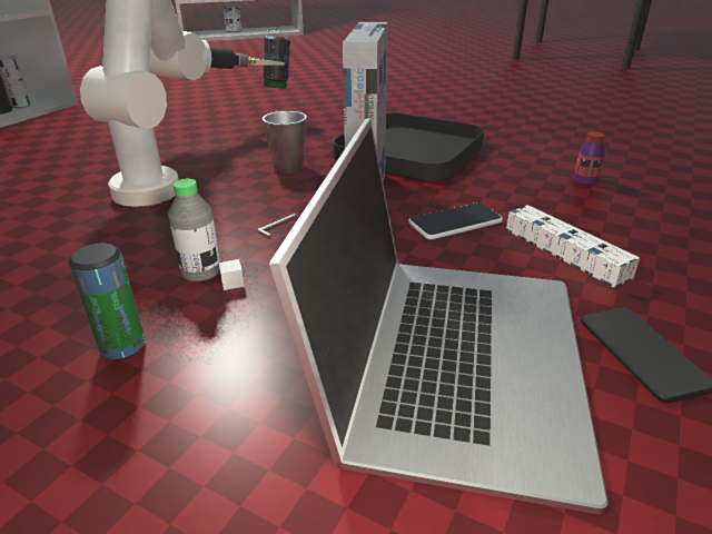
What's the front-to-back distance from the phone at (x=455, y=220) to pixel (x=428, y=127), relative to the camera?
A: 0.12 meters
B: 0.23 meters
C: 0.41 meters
C
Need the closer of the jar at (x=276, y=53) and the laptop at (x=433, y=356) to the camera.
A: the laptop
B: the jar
A
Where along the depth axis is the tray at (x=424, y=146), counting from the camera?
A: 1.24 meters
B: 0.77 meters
A
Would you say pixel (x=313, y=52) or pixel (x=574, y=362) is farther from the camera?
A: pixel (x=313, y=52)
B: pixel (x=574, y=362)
A
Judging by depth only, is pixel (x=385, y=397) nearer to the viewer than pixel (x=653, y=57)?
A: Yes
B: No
A
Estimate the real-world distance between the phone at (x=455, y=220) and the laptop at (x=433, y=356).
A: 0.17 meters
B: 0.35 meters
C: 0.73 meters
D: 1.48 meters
B
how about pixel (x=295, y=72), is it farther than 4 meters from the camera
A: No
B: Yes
A
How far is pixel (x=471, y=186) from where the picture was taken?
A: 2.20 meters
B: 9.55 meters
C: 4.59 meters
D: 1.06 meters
D
